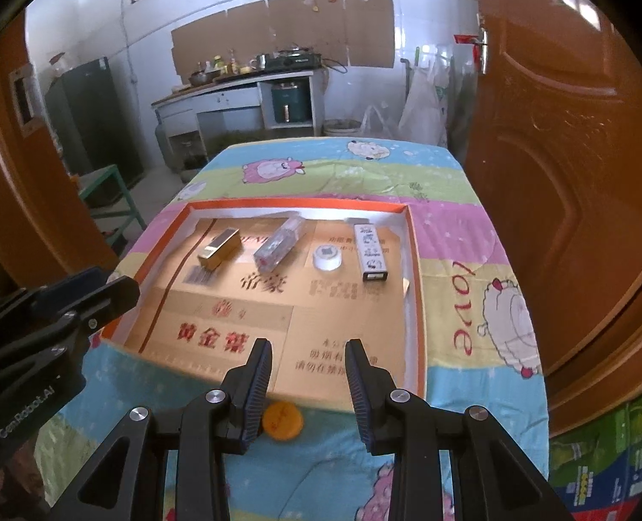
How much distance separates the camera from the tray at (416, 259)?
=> The tray at (416, 259) sits about 24 centimeters away.
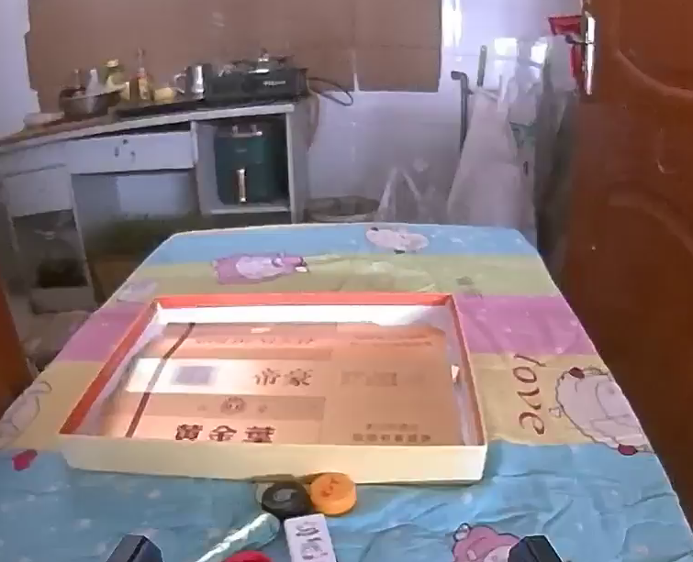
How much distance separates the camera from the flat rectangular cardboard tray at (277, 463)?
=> The flat rectangular cardboard tray at (277, 463) sits about 35 centimeters away.
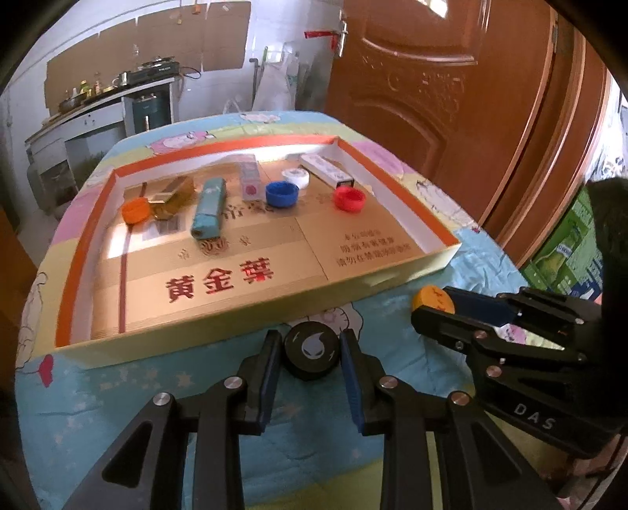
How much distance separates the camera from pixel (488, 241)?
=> Pixel (488, 241) sits about 25 centimeters away.
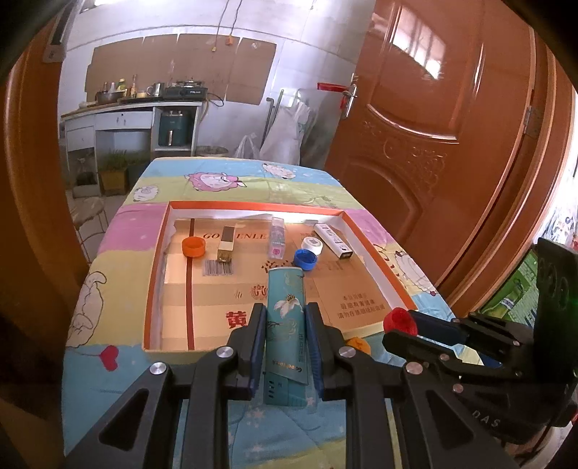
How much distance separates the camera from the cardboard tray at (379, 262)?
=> The cardboard tray at (379, 262) sits about 31 centimeters away.
